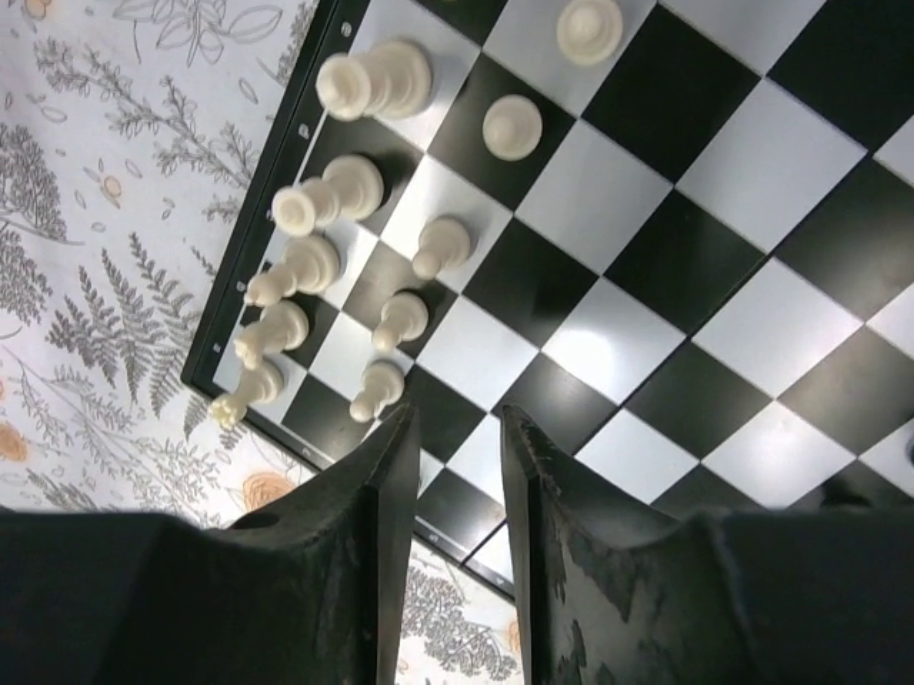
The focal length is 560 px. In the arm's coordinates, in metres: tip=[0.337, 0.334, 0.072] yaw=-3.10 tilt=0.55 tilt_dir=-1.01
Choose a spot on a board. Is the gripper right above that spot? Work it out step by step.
Board: pixel (671, 257)
Where the gripper would land: (495, 357)
Gap right in the image ≈ 0.052 m
Gap up in the image ≈ 0.038 m
Image right, in the arm's axes = (cos(yaw), sin(yaw)) = (cos(-3.10), sin(-3.10)) = (-0.999, -0.042)
Image up, in the arm's axes = (-sin(yaw), cos(yaw)) = (0.042, -0.999)
Move = gap right · image right + gap up · image up = 0.052 · (-0.999, -0.042) + 0.038 · (0.042, -0.999) = (-0.050, -0.040) m
Target = tip + move = (0.337, 0.334) + (-0.050, -0.040) = (0.287, 0.294) m
Distance to move = √((-0.050)² + (-0.040)²) = 0.064 m
Lined up (within 0.02 m)? 0.064 ≥ 0.02, so no
